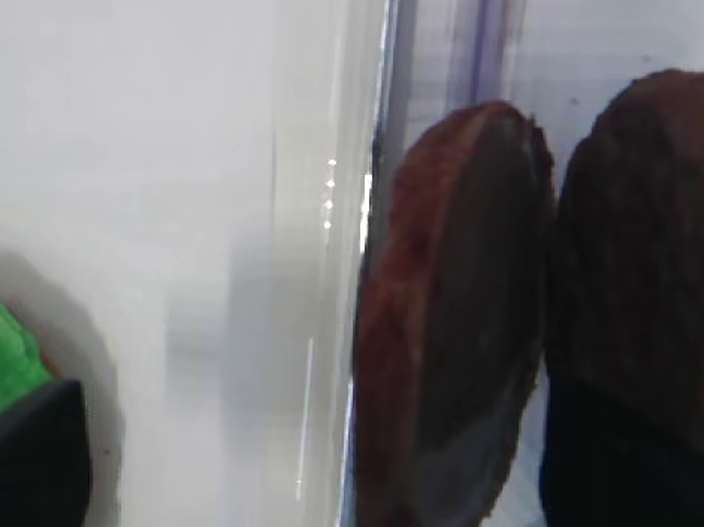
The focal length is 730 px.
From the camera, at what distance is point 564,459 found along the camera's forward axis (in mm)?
113

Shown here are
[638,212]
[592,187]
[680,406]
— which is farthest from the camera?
[592,187]

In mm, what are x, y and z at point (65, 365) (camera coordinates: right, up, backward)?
(-78, -28, -194)

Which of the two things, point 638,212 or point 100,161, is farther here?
point 100,161

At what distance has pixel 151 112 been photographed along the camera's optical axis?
0.186m

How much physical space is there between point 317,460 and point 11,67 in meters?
0.131

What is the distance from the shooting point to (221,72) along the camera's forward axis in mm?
185

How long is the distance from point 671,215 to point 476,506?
0.225 feet

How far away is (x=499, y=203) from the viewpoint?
0.139m

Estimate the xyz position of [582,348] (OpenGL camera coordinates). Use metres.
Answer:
(0.050, -0.018, -0.160)

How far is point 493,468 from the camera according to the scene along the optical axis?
15.8 cm

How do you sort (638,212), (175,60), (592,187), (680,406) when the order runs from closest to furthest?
(680,406), (638,212), (592,187), (175,60)

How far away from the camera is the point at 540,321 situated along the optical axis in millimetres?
181

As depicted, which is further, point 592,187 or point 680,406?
point 592,187

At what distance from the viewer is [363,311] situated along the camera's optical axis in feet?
0.388

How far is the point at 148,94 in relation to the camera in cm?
18.5

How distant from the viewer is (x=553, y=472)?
0.117 metres

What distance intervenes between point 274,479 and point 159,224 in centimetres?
7.7

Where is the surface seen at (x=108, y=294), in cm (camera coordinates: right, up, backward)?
(-6.5, -0.8, -19.2)

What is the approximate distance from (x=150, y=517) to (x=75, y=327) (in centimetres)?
5.7

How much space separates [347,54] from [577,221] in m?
0.070

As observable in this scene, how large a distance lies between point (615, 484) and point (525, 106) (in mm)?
117

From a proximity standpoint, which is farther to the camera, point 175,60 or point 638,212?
point 175,60
